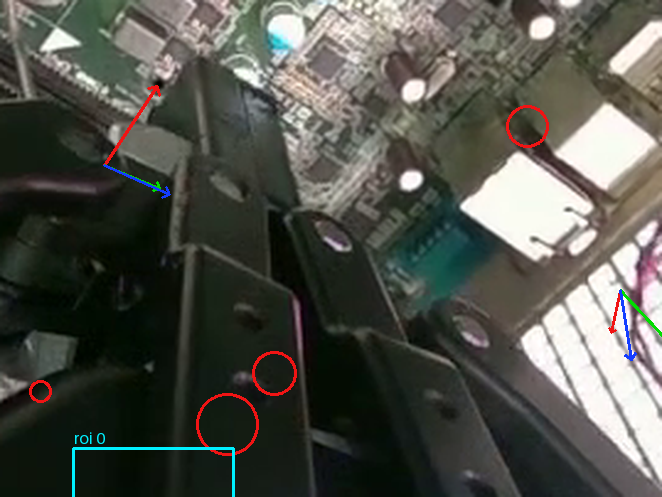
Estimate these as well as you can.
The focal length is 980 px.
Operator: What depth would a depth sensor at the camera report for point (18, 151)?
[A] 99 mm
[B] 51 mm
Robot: [A]
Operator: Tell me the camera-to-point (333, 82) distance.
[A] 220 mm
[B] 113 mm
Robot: [A]
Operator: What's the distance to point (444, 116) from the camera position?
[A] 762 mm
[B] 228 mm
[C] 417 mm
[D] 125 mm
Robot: [B]
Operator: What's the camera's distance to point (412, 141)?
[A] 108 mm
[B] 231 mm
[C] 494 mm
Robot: [B]
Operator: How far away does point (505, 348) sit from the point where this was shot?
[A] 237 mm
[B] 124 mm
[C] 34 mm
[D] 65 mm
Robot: [B]
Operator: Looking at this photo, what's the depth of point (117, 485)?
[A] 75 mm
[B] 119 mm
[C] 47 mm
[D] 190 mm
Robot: [A]
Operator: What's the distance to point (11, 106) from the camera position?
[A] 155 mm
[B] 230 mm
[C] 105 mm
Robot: [C]
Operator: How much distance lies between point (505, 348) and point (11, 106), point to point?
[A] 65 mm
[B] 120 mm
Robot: [A]
